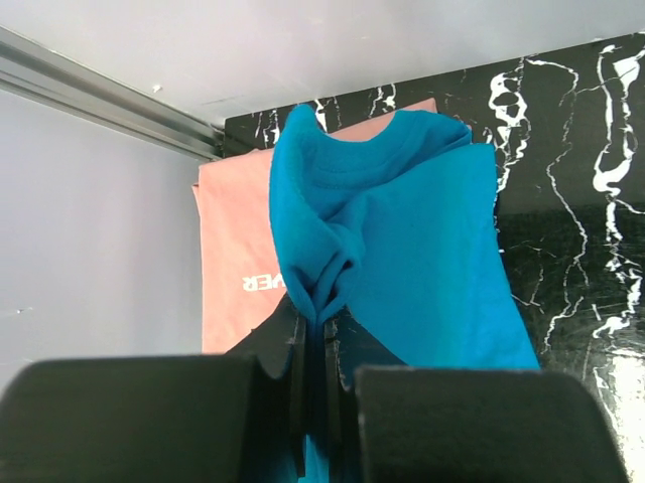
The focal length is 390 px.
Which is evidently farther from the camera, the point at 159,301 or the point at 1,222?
the point at 159,301

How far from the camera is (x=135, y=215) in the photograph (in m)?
0.368

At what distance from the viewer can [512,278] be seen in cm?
29.0

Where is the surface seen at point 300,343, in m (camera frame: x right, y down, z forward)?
(-0.005, 0.023, 0.092)

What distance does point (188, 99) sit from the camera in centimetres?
36.5

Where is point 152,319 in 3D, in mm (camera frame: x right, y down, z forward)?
(-167, 73, 382)

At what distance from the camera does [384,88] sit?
1.123 ft

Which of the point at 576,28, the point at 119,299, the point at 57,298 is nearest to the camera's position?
the point at 576,28

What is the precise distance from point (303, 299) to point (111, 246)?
0.979 ft

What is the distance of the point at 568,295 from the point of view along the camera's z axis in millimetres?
274

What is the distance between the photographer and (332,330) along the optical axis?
0.100 metres

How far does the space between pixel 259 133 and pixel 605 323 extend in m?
0.333

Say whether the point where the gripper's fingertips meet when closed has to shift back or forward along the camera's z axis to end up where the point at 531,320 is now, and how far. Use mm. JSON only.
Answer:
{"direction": "forward", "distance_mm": 134}

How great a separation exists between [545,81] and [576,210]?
0.100 metres

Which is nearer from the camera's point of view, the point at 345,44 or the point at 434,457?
the point at 434,457

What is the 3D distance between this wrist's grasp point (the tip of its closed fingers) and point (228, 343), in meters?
0.235

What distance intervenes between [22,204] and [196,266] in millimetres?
181

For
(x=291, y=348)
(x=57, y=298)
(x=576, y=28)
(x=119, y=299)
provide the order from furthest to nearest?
(x=119, y=299) → (x=57, y=298) → (x=576, y=28) → (x=291, y=348)

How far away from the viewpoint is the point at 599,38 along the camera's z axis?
274 mm

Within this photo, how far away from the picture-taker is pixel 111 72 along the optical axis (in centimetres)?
31.2

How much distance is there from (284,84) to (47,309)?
0.262 meters

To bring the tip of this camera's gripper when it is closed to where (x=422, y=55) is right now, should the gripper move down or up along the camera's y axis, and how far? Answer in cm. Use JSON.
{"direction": "up", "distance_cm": 16.3}

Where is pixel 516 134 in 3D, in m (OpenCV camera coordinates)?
(0.145, -0.084, 0.295)

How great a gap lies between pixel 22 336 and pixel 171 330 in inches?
5.48

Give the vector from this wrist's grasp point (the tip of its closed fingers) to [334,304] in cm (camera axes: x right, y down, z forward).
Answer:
(0.5, -0.3, -3.8)

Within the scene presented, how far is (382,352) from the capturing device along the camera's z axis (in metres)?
0.085

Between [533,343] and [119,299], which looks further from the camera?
[119,299]
